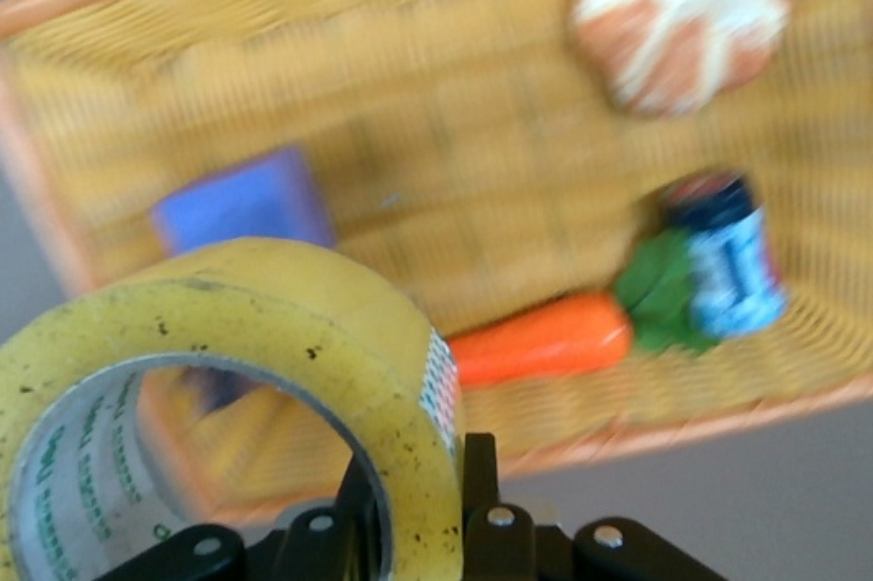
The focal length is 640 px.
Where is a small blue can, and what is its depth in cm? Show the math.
Location: (739, 297)
Opposite edges: (703, 172), (746, 333)
Size in the image = sqrt((746 - 703)^2 + (333 - 172)^2) = 167 px
Actual size: about 8.8 cm
Distance from the camera = focal length * actual size / size in the image = 640 * 8.8 / 167 = 33.7 cm
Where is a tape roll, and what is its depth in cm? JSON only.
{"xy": [51, 498], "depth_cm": 13.5}
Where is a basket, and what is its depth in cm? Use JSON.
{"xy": [384, 31], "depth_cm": 33.4}
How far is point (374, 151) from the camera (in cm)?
35.4
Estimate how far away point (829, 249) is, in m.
0.347
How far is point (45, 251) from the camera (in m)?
0.372
